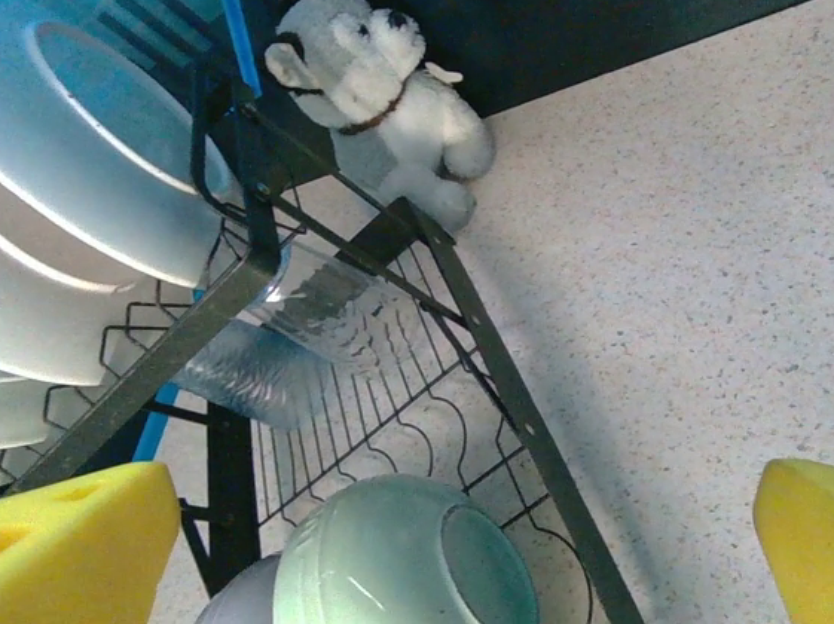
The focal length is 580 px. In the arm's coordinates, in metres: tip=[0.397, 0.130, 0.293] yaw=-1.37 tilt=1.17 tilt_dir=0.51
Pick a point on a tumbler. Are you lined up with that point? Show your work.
Tumbler: pixel (298, 336)
Where the gripper would land if lowered vertically: (807, 615)
Error right in the image ≈ -0.284 m
Error up in the image ≈ 0.200 m
Image right, in the arm's axes = (cos(yaw), sin(yaw)) = (cos(-1.37), sin(-1.37)) = (0.199, -0.980)
Image up, in the arm's axes = (-sin(yaw), cos(yaw)) = (0.980, 0.199)
Move = error right * image right + error up * image up = -0.284 * (0.199, -0.980) + 0.200 * (0.980, 0.199) = (0.139, 0.318) m
New position = tip + move = (0.397, 0.130) + (0.139, 0.318) = (0.536, 0.448) m
Length of the move = sqrt(0.139^2 + 0.318^2) = 0.347 m
Lined up (within 0.02 m)? 0.347 >= 0.02, so no
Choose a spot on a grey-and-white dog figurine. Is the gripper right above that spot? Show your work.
Grey-and-white dog figurine: pixel (379, 91)
Where the gripper would land if lowered vertically: (807, 615)
Error right in the image ≈ -0.171 m
Error up in the image ≈ 0.368 m
Image right, in the arm's axes = (cos(yaw), sin(yaw)) = (cos(-1.37), sin(-1.37)) = (0.199, -0.980)
Image up, in the arm's axes = (-sin(yaw), cos(yaw)) = (0.980, 0.199)
Move = error right * image right + error up * image up = -0.171 * (0.199, -0.980) + 0.368 * (0.980, 0.199) = (0.327, 0.241) m
New position = tip + move = (0.397, 0.130) + (0.327, 0.241) = (0.724, 0.371) m
Length of the move = sqrt(0.327^2 + 0.241^2) = 0.406 m
Lined up (within 0.02 m)? 0.406 >= 0.02, so no
